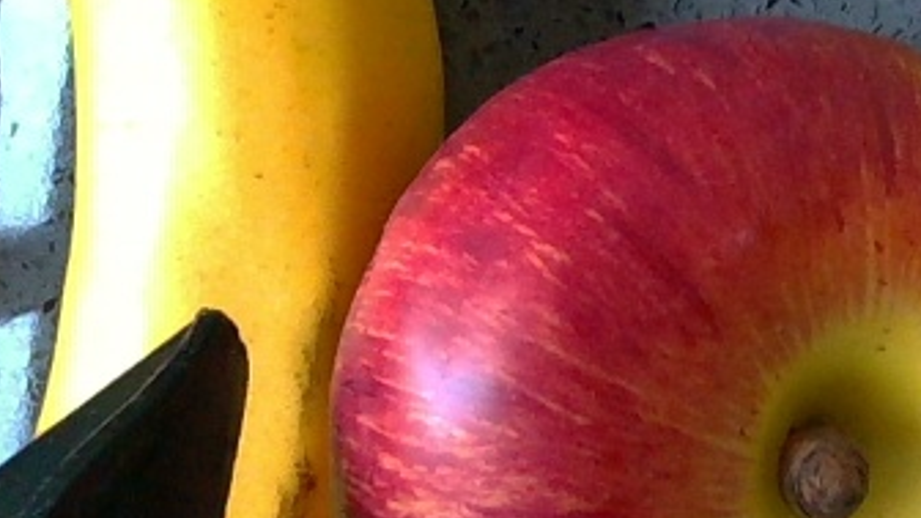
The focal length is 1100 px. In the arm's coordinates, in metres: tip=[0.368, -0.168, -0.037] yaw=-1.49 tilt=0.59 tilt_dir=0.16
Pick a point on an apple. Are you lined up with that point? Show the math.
Apple: at (609, 275)
Spot straight below the gripper: (675, 351)
Gap right in the image: about -0.005 m
Gap up in the image: about 0.008 m
Image right, in the arm's axes = (cos(yaw), sin(yaw)) = (cos(-1.49), sin(-1.49)) = (0.081, -0.997)
Image up, in the arm's axes = (-sin(yaw), cos(yaw)) = (0.997, 0.081)
Move = gap right * image right + gap up * image up = -0.005 * (0.081, -0.997) + 0.008 * (0.997, 0.081) = (0.008, 0.006) m
Goal = tip + move = (0.368, -0.168) + (0.008, 0.006) = (0.376, -0.162) m
Length of the move = sqrt(0.008^2 + 0.006^2) = 0.010 m
Lined up (within 0.02 m)? 0.010 < 0.02, so yes
